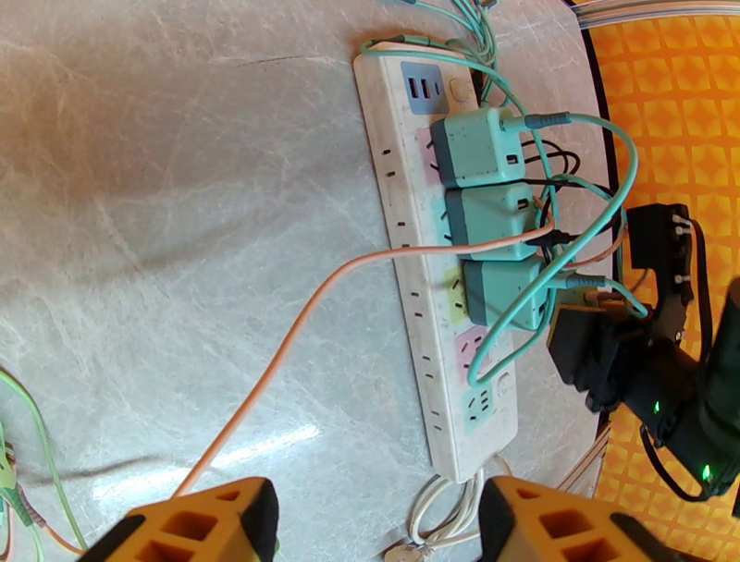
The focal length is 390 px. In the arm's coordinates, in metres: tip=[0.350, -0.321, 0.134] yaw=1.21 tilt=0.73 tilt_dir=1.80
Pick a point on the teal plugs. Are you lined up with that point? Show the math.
Teal plugs: pixel (490, 218)
Spot straight below the gripper: (232, 374)
Error right in the image ≈ 0.118 m
Error up in the image ≈ 0.080 m
Image right, in the arm's axes = (cos(yaw), sin(yaw)) = (cos(1.21), sin(1.21)) = (0.353, 0.936)
Image up, in the arm's axes = (-sin(yaw), cos(yaw)) = (-0.936, 0.353)
Move = error right × image right + error up × image up = 0.118 × (0.353, 0.936) + 0.080 × (-0.936, 0.353) = (-0.033, 0.139) m
Goal = tip + move = (0.350, -0.321) + (-0.033, 0.139) = (0.317, -0.182) m
Distance to move = √((-0.033)² + 0.139²) = 0.143 m
Lined up (within 0.02 m)? 0.143 ≥ 0.02, so no
